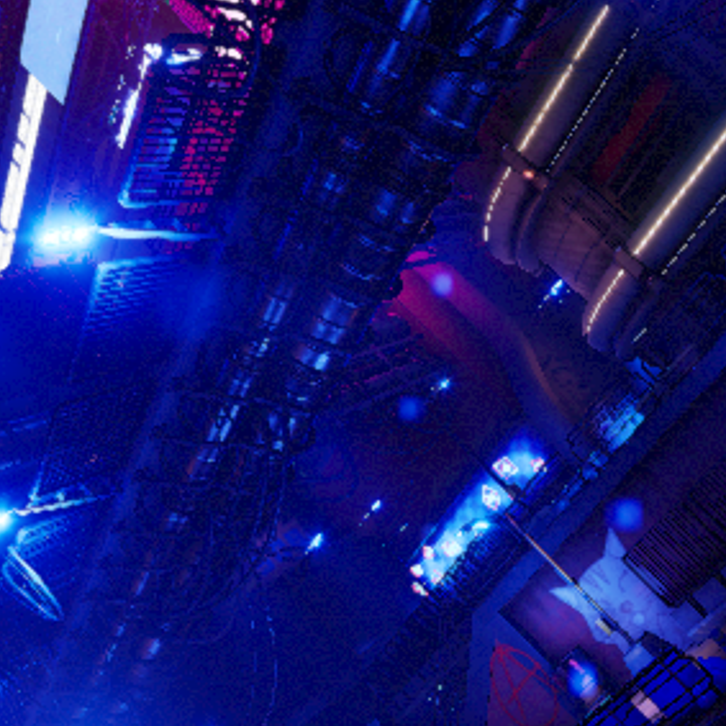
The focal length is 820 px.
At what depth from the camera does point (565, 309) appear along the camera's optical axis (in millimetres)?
40446

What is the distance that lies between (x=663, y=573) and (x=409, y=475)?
22.9 metres

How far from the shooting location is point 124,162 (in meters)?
50.0

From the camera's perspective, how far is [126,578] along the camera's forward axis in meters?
24.2

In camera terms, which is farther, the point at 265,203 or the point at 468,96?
the point at 265,203

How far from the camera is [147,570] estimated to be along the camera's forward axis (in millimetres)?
22368

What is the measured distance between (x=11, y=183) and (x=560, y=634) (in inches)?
1747

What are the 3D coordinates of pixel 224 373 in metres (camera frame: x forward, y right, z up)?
(18.77, -2.85, -0.33)

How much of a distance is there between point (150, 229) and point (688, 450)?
40.4ft

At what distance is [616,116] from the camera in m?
23.8

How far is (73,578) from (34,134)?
1380 inches

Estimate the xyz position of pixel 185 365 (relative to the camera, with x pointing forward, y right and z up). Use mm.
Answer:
(18258, -3548, -167)

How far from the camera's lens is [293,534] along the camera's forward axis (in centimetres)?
4520

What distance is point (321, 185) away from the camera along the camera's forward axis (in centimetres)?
1586

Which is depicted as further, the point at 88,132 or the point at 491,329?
the point at 88,132

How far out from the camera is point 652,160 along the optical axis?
2353 cm

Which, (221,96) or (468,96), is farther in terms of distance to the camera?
(468,96)

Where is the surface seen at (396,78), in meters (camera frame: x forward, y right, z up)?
(14.62, 0.70, 4.73)

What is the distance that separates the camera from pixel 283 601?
39.3 m

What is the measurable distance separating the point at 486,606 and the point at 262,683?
55.6 feet

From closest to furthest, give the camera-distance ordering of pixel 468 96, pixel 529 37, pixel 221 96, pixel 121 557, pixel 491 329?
1. pixel 221 96
2. pixel 529 37
3. pixel 468 96
4. pixel 121 557
5. pixel 491 329

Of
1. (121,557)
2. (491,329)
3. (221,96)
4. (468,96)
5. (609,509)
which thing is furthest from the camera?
(491,329)

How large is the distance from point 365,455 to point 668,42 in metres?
26.3
